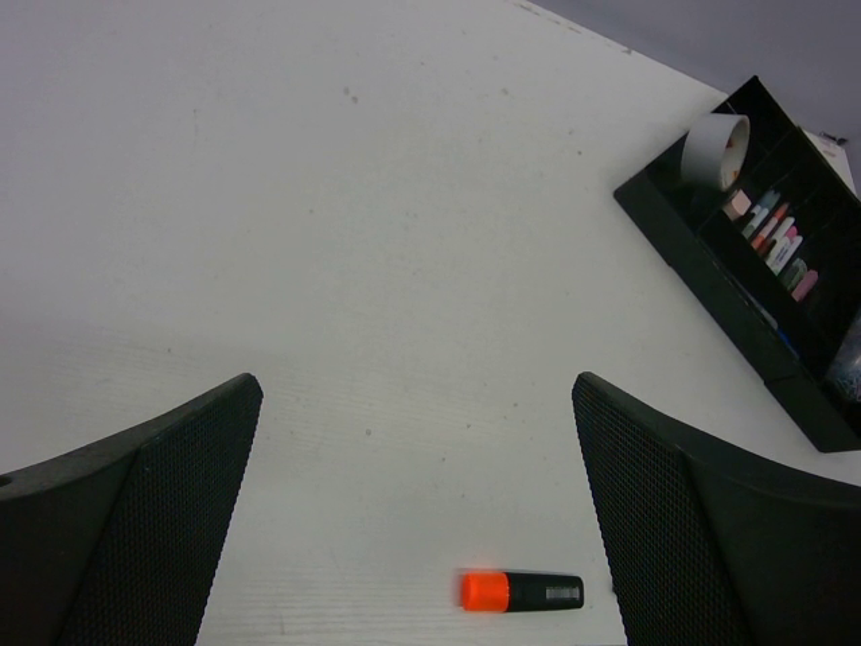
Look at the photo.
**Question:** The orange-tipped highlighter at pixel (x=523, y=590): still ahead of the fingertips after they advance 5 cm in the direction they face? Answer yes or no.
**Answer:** No

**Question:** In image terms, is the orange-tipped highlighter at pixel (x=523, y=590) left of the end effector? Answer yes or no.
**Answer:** No

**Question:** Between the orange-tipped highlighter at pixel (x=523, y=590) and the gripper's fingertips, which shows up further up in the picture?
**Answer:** The gripper's fingertips

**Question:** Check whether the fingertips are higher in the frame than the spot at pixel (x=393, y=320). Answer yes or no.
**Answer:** No

